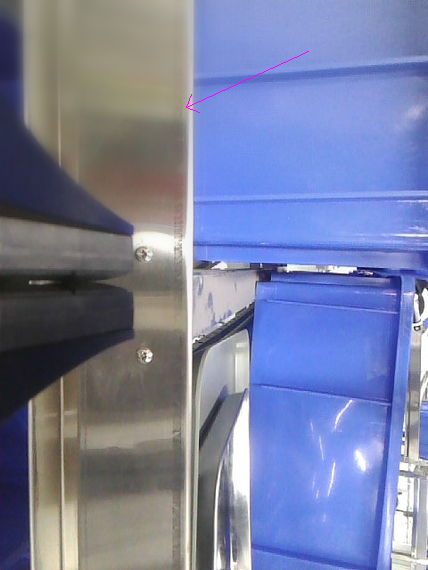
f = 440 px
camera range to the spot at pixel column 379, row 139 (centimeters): 25
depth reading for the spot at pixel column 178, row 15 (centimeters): 24
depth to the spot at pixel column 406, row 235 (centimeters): 25
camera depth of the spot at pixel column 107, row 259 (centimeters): 10
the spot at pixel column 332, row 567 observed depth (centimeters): 52
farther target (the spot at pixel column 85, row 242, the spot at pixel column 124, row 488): spot at pixel column 124, row 488
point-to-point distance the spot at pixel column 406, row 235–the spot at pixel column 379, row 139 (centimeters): 6
